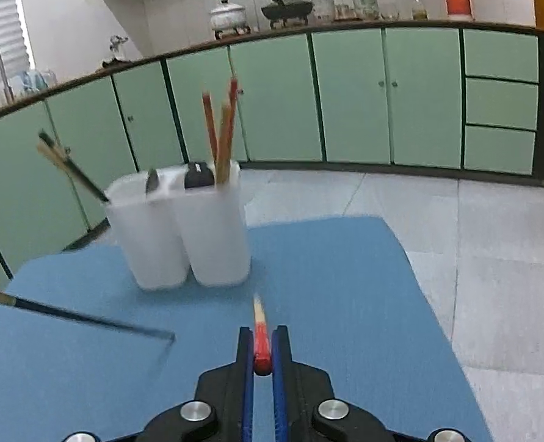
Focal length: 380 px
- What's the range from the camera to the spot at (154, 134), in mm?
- 2117 millimetres
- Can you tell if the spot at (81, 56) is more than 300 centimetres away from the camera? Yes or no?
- no
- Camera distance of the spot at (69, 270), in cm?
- 50.3 centimetres
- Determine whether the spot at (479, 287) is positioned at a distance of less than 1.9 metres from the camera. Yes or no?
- yes
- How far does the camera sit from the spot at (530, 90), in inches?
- 52.8 inches
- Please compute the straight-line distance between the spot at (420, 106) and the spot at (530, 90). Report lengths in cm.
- 56.3 centimetres
